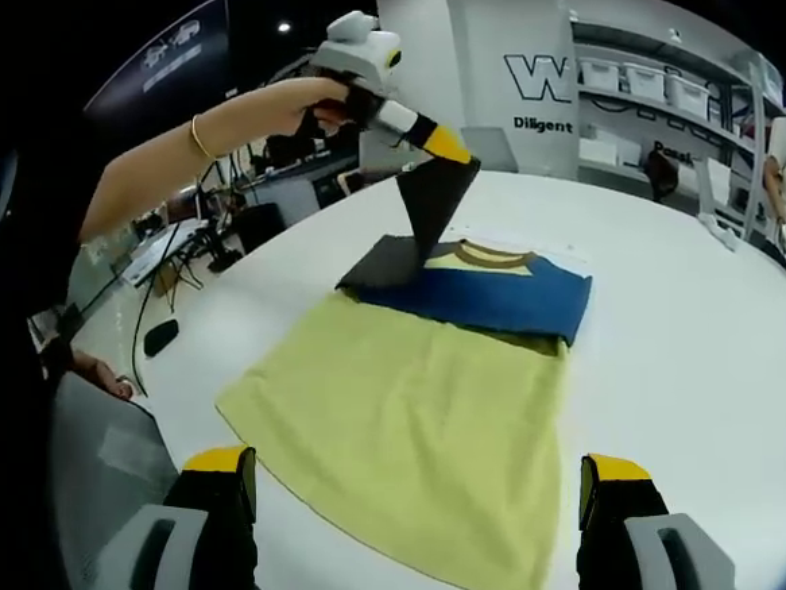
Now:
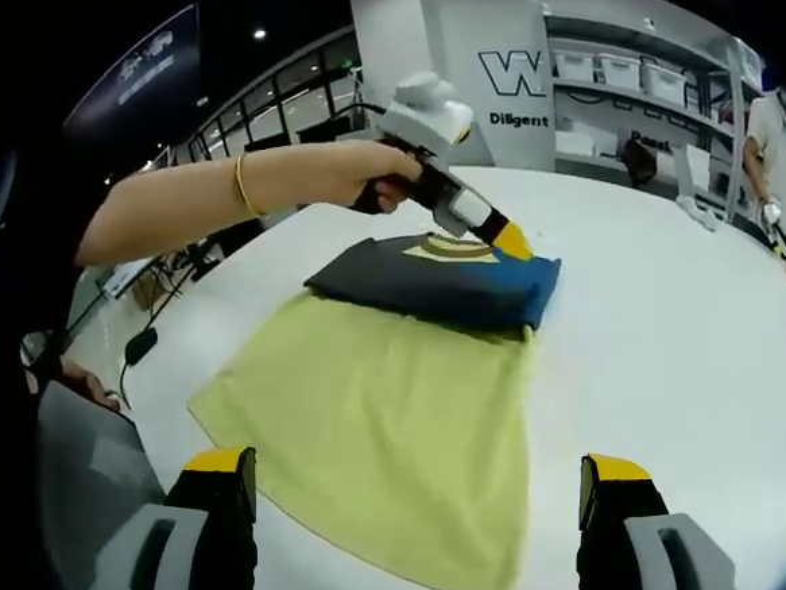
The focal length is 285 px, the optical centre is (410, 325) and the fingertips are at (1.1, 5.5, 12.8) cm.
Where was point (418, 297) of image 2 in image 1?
[454, 305]
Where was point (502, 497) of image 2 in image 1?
[536, 505]
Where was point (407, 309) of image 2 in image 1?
[444, 317]
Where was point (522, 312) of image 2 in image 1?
[557, 327]
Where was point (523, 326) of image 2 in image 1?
[558, 341]
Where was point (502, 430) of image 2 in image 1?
[538, 442]
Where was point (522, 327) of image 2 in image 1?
[556, 342]
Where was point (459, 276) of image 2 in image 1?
[494, 286]
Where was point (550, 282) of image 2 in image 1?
[583, 299]
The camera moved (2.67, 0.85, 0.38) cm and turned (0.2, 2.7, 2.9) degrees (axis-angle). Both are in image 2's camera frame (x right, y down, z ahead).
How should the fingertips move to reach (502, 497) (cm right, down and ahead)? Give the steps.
In image 1: (536, 505)
Lens distortion: too large to triangulate
Depth ≈ 16.1 cm
Right of the camera ≈ 6.2 cm
Down from the camera ≈ 11.7 cm
Offset = (right, down, depth) − fingertips = (6.2, 11.7, 16.1) − (1.1, 5.5, 12.8) = (5.1, 6.2, 3.3) cm
Between the fingers? no
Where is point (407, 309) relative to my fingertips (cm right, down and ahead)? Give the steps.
In image 1: (444, 317)
Lens distortion: small
Without the rotation = (444, 317) rotated by (-0.2, -2.7, -2.9) degrees = (430, 317)
Shift in x = 430 − 407 = 23 px
Pixels from centre = 430 − 410 = 20 px
Depth = (focal length × move right − pixels from centre × move ahead) ÷ shift = (285 × 2.67 − 20 × 0.38) ÷ 23 = (760.95 − 7.6) ÷ 23 = 753.35 ÷ 23 = 32.8 cm
Right of the camera = (x − centre x) × depth ÷ focal length = (407 − 410) × 32.8 ÷ 285 = -0.3 cm
Down from the camera = (y − centre y) × depth ÷ focal length = (309 − 325) × 32.8 ÷ 285 = -1.8 cm
Offset = (right, down, depth) − fingertips = (-0.3, -1.8, 32.8) − (1.1, 5.5, 12.8) = (-1.4, -7.3, 20.0) cm
Between the fingers? no
